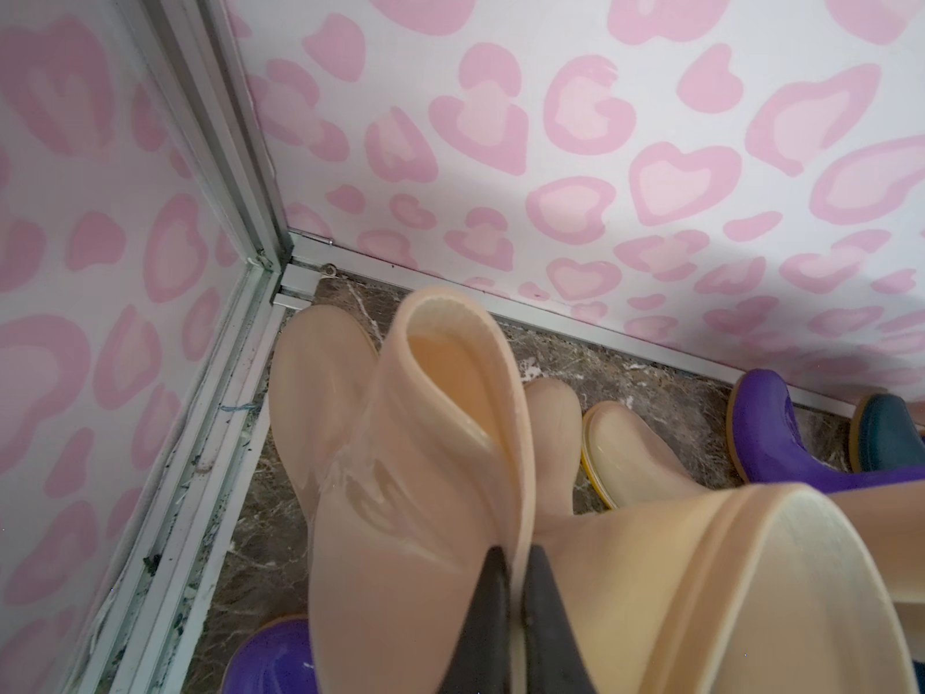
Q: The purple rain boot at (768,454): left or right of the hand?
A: right
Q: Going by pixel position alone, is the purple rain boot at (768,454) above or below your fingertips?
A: above
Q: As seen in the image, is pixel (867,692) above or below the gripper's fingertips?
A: below
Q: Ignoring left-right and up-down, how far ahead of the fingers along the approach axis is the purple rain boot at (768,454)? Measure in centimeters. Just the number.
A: 25.6
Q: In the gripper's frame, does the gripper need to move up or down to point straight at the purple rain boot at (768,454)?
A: down
